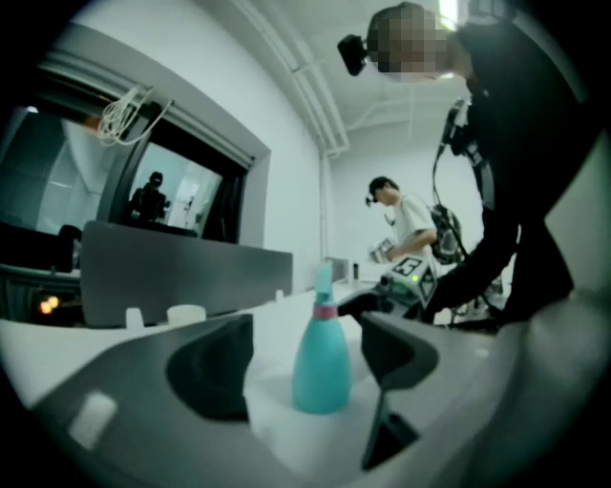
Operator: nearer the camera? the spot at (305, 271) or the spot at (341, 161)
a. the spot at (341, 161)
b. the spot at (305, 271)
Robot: b
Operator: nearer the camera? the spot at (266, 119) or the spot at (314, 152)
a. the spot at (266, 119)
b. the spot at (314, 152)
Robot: a
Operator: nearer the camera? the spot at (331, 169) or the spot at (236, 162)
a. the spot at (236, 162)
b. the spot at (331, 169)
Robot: a
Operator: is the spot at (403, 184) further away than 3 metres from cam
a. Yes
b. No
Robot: b
